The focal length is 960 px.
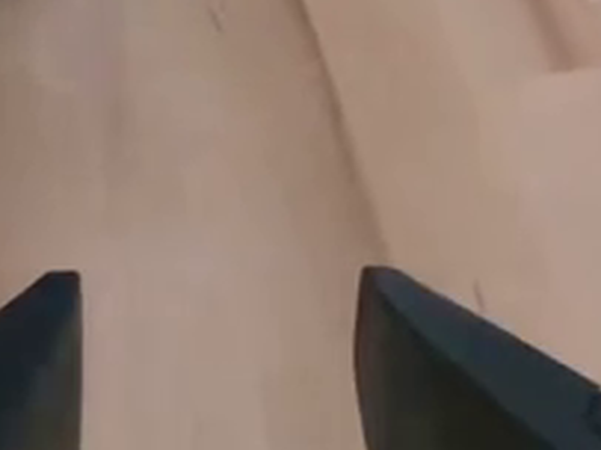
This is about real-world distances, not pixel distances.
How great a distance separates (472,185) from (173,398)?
0.363 feet

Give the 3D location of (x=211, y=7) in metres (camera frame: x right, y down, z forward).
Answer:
(-0.032, -0.076, 0.333)

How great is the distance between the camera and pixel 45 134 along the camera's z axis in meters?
0.304

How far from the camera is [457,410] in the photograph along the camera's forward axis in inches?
3.35

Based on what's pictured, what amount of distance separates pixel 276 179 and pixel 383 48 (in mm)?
62

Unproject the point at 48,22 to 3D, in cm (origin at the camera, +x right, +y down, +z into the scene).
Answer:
(-8.9, -7.1, 32.7)

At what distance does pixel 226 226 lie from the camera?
0.955 feet

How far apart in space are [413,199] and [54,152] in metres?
0.112

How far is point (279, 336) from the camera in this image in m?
0.275

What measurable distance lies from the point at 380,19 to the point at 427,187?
6.8 centimetres

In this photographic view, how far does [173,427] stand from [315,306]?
5.3 cm

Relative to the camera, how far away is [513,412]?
0.253 feet

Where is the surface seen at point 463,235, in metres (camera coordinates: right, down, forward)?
(0.046, 0.002, 0.294)

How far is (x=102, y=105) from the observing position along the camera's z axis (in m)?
0.311

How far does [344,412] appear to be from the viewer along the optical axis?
0.874ft

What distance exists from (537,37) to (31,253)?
0.180 metres

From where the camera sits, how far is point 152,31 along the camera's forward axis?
0.326 m

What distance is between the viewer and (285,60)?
0.323 meters
